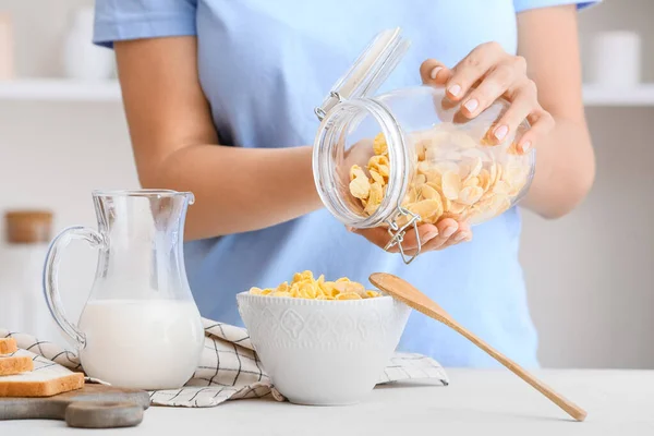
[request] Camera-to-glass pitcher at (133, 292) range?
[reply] 1.41 metres.
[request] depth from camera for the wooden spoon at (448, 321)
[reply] 1.37 metres.
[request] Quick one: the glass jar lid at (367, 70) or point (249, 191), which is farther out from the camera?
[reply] Point (249, 191).
